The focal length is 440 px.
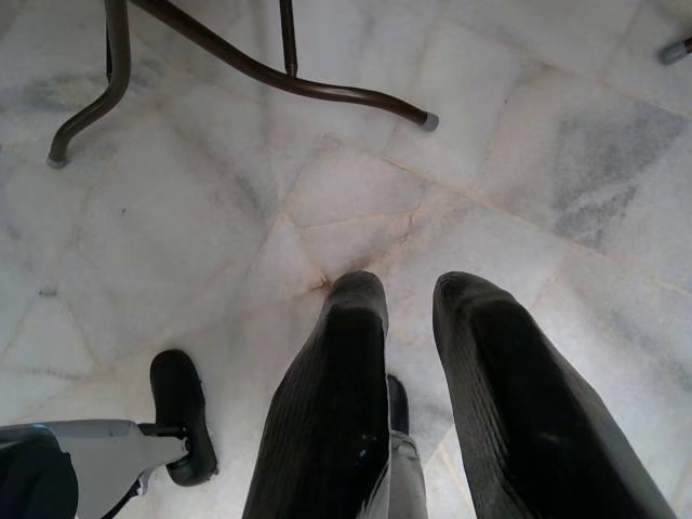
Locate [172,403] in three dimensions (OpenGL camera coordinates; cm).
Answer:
(-25.3, -21.3, -62.9)

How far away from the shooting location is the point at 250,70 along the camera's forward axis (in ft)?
1.799

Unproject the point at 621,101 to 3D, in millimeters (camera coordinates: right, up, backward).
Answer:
(430, 244, -685)

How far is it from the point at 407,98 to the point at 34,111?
2.219 feet

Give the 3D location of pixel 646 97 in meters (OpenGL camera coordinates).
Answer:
(0.467, 0.248, -0.682)

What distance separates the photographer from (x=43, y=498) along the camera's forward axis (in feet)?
1.034

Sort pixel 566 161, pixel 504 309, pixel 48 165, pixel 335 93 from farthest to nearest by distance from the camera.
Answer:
pixel 48 165, pixel 566 161, pixel 335 93, pixel 504 309

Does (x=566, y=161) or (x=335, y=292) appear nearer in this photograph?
(x=335, y=292)

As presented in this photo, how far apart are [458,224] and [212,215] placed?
393 millimetres

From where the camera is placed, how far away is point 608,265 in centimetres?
64.7

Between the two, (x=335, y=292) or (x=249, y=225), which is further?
(x=249, y=225)

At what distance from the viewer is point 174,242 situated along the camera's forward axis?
0.710 meters

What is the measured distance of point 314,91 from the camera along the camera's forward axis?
588mm

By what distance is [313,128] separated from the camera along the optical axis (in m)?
0.719

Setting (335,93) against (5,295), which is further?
(5,295)

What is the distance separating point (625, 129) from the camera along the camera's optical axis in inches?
26.63

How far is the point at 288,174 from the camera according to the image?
71.0cm

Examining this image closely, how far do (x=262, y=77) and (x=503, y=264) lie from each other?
16.99 inches

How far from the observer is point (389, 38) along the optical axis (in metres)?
0.735

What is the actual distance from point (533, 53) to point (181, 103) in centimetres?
59.7

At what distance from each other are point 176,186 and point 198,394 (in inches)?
13.23

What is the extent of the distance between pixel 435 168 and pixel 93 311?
0.595 metres

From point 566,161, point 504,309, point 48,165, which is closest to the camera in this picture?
point 504,309
